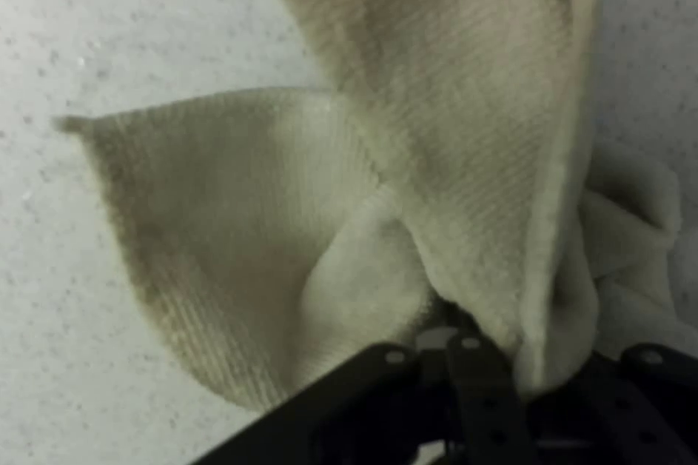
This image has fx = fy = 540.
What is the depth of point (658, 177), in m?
0.155
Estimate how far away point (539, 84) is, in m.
0.136
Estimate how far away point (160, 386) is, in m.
0.190
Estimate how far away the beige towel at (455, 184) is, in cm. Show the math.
True size ~ 16.0 cm
Endpoints: (109, 204), (670, 173)
Apparent size = sqrt((670 - 109)**2 + (204 - 173)**2) = 562 px
Distance from the camera = focal length * true size / apparent size = 540 * 16.0 / 562 = 15.4 cm
